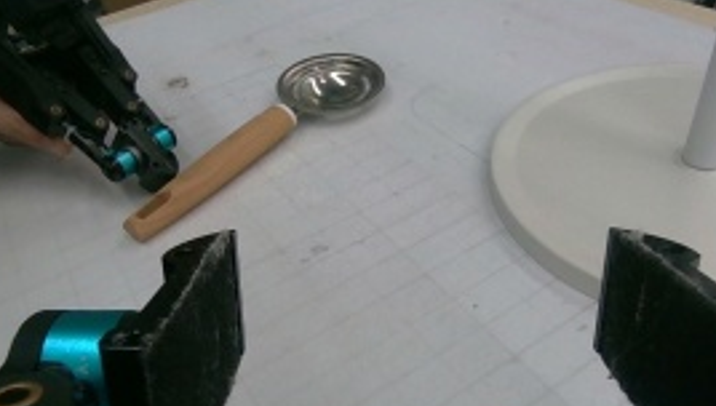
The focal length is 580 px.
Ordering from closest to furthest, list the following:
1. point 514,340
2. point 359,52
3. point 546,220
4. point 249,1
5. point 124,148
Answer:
point 514,340
point 546,220
point 124,148
point 359,52
point 249,1

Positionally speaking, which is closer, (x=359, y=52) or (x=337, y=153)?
(x=337, y=153)

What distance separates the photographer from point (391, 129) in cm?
36.9

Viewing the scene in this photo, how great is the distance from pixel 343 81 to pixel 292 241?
151 mm

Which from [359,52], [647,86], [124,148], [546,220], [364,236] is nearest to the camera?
[546,220]

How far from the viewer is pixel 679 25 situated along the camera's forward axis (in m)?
0.434

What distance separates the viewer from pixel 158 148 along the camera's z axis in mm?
333

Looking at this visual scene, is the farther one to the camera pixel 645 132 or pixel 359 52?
pixel 359 52

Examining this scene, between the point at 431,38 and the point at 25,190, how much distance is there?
31.0cm

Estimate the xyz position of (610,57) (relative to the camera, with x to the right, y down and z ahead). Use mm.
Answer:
(175, -100, 408)

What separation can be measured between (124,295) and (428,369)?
0.154 m

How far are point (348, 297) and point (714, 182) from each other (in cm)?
18.2

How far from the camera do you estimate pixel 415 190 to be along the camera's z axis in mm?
318

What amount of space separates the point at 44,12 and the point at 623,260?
31.1 cm

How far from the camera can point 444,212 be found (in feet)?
0.984

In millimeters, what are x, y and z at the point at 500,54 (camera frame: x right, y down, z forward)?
(104, -107, 431)

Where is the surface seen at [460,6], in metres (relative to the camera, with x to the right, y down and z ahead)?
(0.088, -0.167, 0.510)

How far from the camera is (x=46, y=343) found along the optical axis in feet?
0.244

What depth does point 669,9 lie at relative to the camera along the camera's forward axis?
0.458 metres

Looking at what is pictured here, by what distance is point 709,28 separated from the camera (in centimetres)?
42.6

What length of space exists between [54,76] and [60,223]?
8.2 centimetres

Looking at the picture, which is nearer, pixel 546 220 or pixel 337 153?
pixel 546 220

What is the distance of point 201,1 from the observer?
60.2 cm
